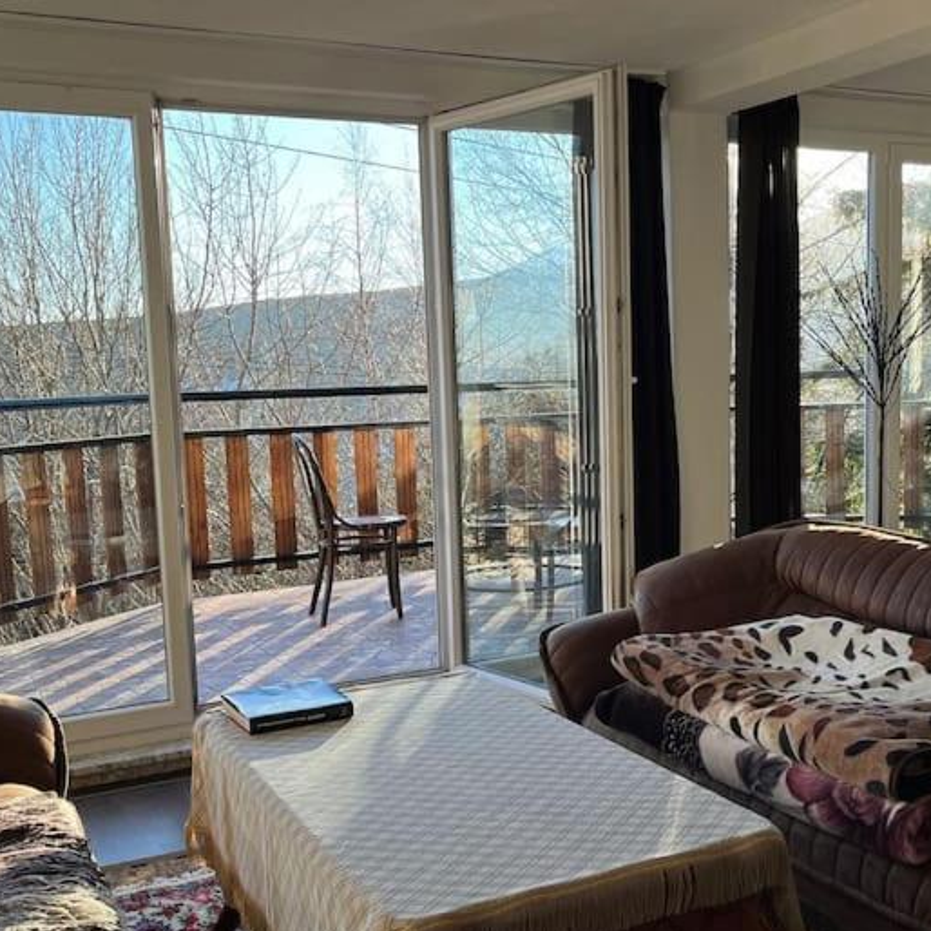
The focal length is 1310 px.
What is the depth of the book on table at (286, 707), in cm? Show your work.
Edges: (228, 715), (348, 696)
Actual size ≈ 27.7 cm
Size in the image = √((348 − 228)² + (715 − 696)²) = 121 px
Distance from the camera = focal length × actual size ÷ size in the image = 1310 × 27.7 ÷ 121 = 299.9 cm
